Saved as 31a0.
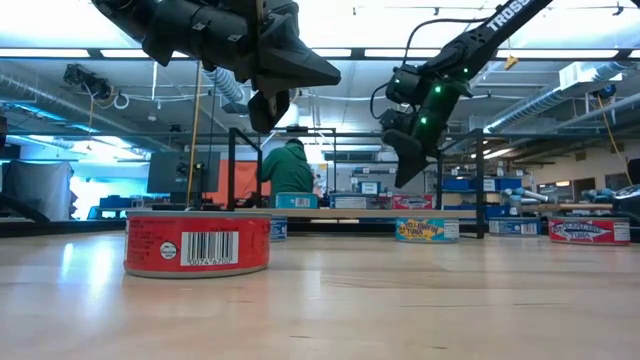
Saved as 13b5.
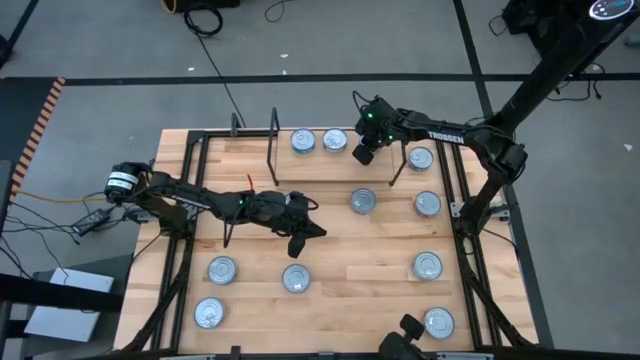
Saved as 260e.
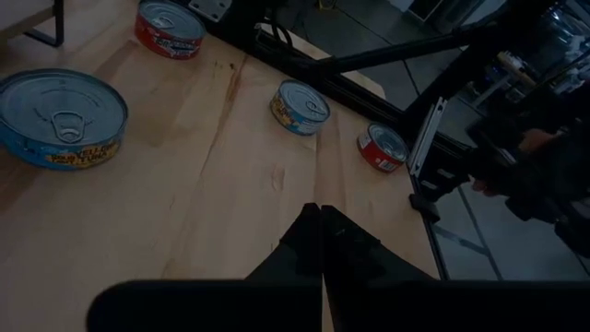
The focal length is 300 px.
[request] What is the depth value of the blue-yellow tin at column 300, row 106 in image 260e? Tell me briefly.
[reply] 42.0 centimetres, roughly.
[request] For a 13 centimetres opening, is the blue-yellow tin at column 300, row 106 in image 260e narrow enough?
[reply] Yes
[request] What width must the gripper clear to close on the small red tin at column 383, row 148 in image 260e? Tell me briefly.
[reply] Somewhere near 7.8 centimetres.
